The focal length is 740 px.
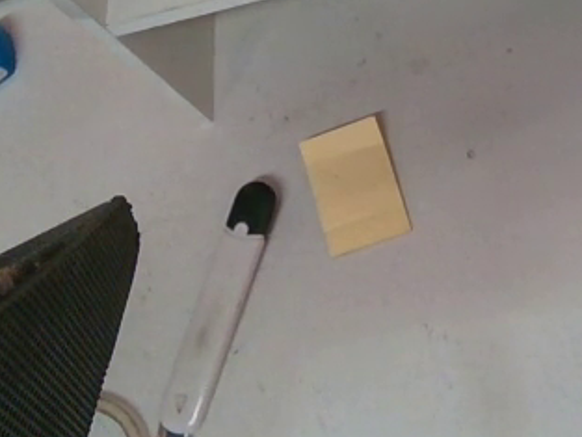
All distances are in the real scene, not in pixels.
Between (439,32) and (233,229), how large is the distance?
18.2 centimetres

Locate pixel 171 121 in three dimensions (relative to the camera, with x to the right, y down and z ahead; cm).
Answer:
(-8.2, -6.9, 52.4)

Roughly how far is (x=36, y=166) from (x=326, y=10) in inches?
9.49

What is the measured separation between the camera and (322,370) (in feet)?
1.405

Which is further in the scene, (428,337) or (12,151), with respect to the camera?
(12,151)

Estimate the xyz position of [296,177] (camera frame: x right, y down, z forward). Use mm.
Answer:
(4, -27, 472)

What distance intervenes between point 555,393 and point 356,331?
113 mm

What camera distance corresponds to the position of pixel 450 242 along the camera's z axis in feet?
1.379

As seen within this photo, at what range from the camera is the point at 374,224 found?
438 millimetres

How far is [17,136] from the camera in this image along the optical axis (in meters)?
0.576

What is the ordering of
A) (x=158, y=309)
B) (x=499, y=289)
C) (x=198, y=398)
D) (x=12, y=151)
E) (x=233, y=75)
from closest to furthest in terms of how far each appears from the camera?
1. (x=499, y=289)
2. (x=198, y=398)
3. (x=158, y=309)
4. (x=233, y=75)
5. (x=12, y=151)

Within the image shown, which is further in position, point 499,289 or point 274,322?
point 274,322

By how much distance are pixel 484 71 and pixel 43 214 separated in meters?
0.322

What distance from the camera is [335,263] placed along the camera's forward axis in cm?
44.4

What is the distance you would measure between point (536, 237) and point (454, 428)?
111mm

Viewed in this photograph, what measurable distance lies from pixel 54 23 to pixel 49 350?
0.535 meters

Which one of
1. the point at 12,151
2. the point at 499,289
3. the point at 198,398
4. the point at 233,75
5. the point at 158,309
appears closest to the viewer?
the point at 499,289

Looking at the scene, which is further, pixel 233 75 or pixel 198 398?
pixel 233 75

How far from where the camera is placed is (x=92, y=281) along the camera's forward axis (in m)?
0.133

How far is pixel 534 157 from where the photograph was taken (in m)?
0.415

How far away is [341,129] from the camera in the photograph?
460 millimetres

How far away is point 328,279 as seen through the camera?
44.3cm

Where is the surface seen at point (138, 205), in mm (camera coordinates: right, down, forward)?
(-101, -10, 513)
